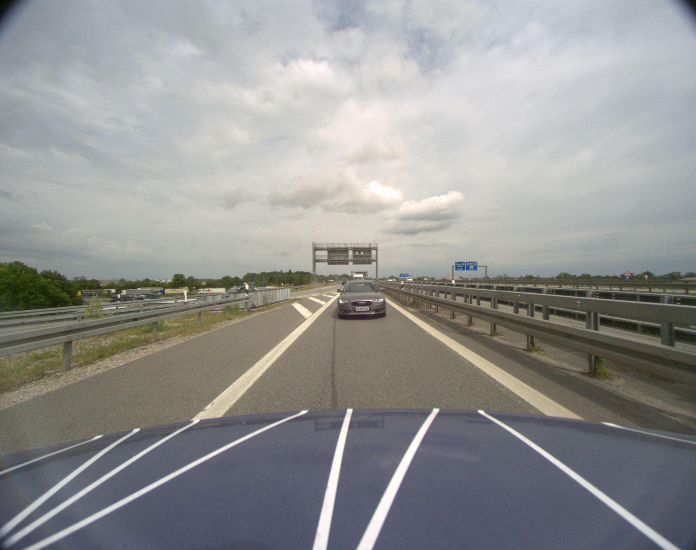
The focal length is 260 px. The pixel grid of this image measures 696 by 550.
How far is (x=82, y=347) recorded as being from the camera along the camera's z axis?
4769 millimetres

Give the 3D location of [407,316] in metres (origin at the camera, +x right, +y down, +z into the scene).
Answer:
(2.56, 1.79, 10.89)

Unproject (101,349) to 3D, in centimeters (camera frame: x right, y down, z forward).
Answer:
(-697, 211, 722)

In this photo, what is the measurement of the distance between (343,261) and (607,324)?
195ft

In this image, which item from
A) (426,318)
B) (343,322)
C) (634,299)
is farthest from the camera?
(634,299)

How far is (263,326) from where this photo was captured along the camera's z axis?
907cm

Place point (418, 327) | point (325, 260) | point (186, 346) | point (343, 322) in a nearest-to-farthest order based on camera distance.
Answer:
1. point (186, 346)
2. point (418, 327)
3. point (343, 322)
4. point (325, 260)

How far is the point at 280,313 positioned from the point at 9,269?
326 ft

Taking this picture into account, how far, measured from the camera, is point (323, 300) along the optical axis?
19.8m

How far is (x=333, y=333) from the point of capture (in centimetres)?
772

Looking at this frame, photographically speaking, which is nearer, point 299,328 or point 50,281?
point 299,328

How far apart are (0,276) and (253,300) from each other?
10023 cm

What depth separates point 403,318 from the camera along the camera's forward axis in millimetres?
10386

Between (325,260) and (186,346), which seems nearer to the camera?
(186,346)

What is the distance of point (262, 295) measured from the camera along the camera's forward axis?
14.6 metres

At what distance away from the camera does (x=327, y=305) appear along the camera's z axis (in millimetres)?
15897

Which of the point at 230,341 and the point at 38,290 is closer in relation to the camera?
the point at 230,341

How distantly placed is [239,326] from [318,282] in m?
53.1

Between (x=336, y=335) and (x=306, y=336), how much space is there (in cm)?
86

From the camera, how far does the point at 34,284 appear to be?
67.4 metres

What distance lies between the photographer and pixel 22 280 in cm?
6700

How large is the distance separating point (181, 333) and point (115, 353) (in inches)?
93.4

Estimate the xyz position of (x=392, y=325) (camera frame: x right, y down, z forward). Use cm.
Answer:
(155, 178, 886)
